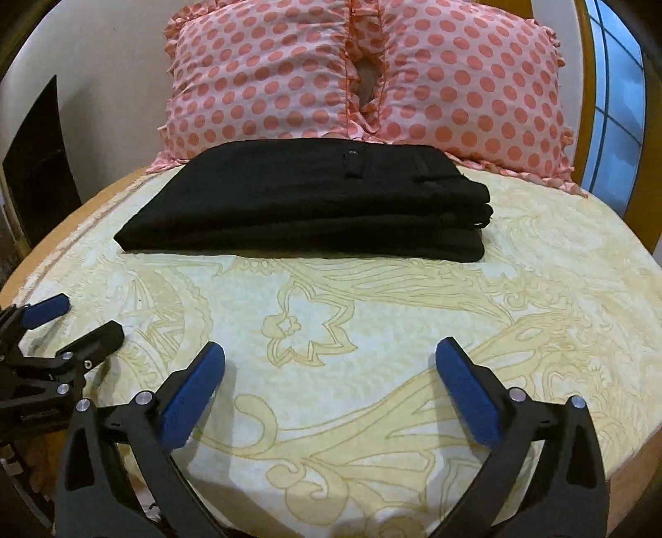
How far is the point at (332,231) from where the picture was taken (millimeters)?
approximately 164 mm
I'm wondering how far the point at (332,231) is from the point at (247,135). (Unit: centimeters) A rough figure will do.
approximately 36 cm
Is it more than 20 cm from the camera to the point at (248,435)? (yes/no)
no
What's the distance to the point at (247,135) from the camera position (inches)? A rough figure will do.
approximately 16 in
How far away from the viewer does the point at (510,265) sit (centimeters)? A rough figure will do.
approximately 16 cm
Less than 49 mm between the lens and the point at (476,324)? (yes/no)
no
